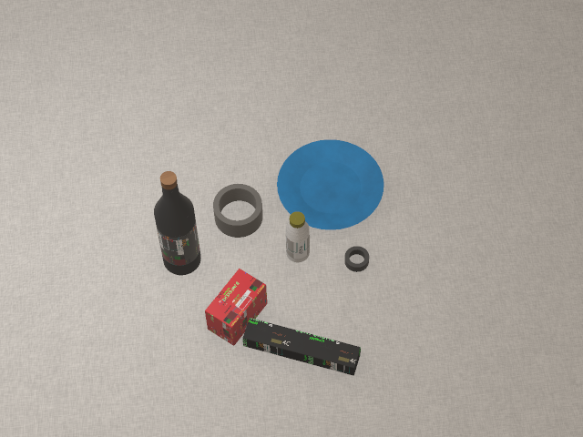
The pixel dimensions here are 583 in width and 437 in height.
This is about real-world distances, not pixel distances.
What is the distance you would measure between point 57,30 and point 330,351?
100.5cm

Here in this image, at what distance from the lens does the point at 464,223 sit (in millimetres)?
2758

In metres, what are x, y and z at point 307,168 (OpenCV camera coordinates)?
(0.033, -0.103, 2.826)

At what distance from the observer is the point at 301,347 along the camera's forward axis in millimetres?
2582

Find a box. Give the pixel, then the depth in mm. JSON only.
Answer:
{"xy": [301, 346], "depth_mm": 2583}

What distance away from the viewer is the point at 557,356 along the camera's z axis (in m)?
2.604

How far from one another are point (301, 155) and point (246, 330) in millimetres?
429

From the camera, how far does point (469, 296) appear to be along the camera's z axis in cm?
267.3

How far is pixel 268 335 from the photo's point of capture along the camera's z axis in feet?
8.516

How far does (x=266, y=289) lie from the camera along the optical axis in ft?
8.598

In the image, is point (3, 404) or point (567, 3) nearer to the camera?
point (3, 404)

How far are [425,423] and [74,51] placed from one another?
1.145 m

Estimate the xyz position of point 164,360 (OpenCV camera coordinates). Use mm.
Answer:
(-244, 272, 2612)

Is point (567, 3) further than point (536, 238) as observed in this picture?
Yes

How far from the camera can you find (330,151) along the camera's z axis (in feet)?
9.316

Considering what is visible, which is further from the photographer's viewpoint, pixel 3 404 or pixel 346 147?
pixel 346 147

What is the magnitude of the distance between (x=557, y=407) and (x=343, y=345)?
41.6 cm

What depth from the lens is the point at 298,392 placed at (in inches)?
101.31
